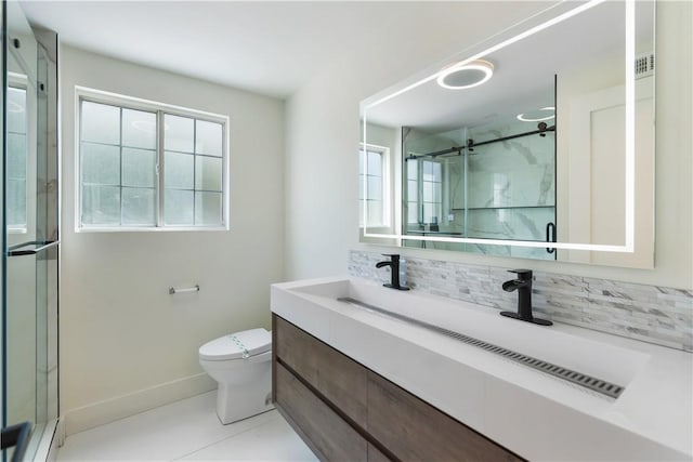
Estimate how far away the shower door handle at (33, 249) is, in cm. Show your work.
Endpoints: (7, 252), (59, 243)
Physical size ≈ 23.4 cm
Apparent size = sqrt((59 - 7)^2 + (252 - 243)^2) = 53 px
Focal length ≈ 310 px
Depth = focal length * physical size / apparent size = 310 * 23.4 / 53 = 136.9 cm
